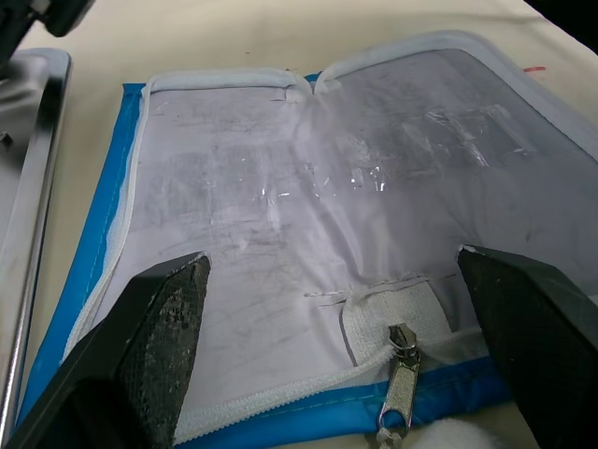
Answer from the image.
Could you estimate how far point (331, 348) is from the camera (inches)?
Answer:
3.7
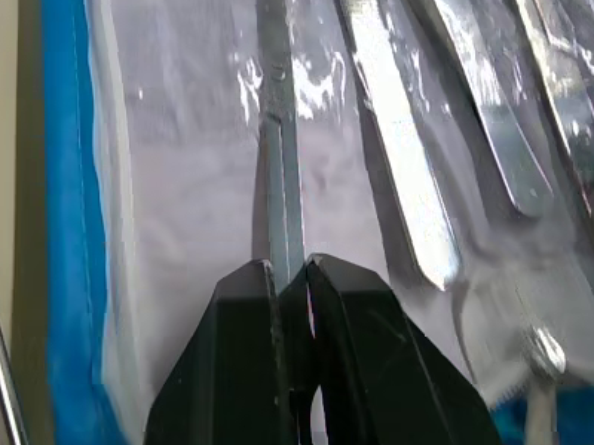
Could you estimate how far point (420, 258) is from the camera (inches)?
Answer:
4.8
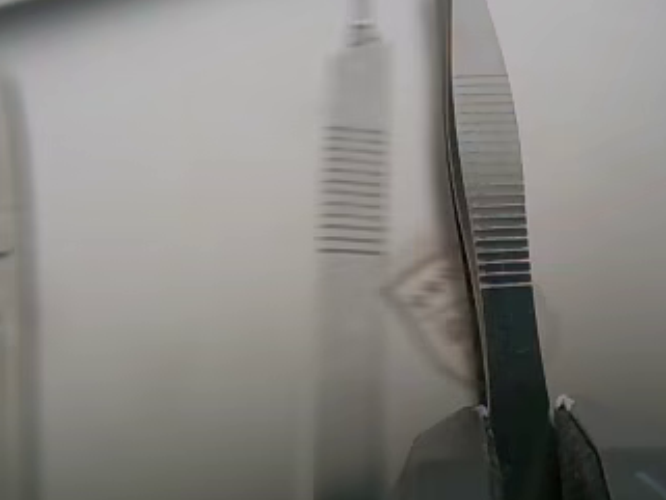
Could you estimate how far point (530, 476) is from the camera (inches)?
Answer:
3.6
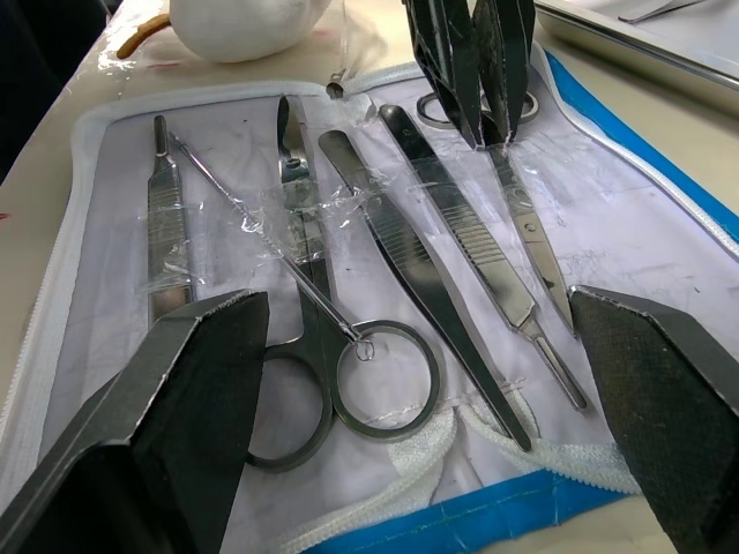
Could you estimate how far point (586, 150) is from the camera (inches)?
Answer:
5.9
